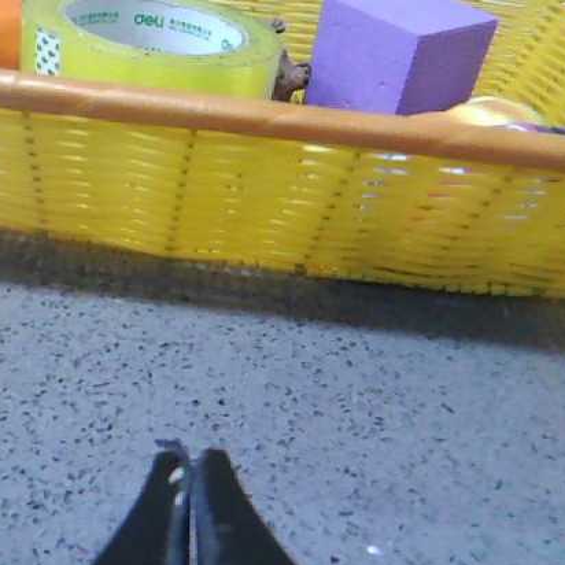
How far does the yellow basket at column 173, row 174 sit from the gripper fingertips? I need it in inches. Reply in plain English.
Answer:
4.1 inches away.
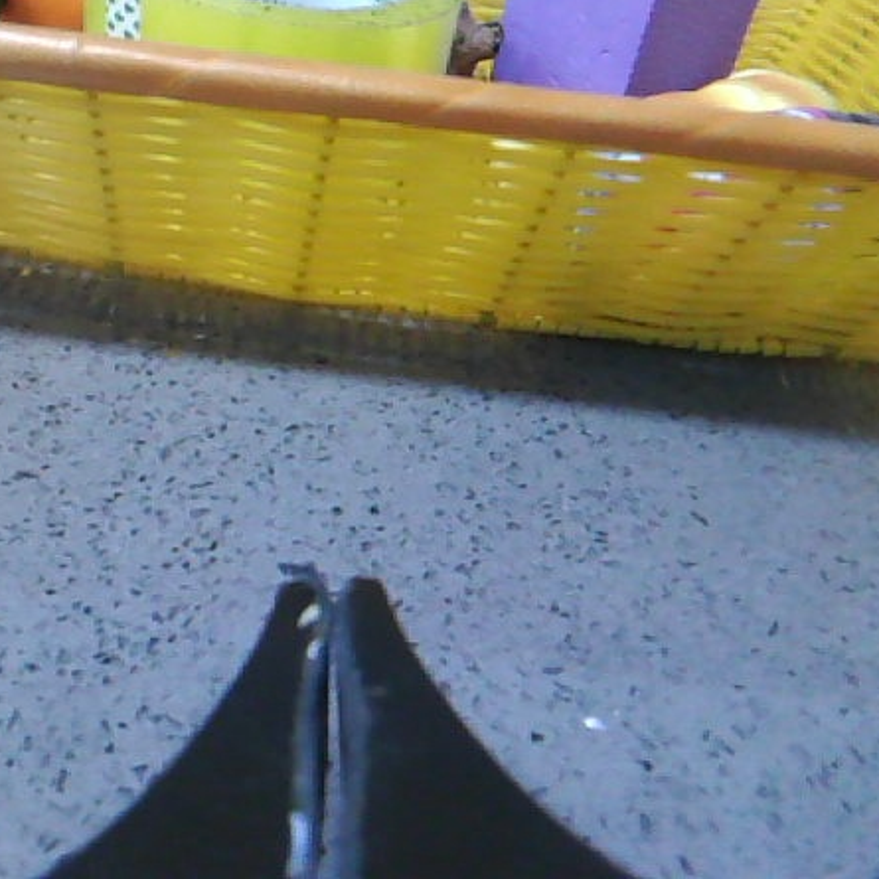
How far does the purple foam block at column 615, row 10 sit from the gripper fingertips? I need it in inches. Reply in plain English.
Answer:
10.4 inches away.
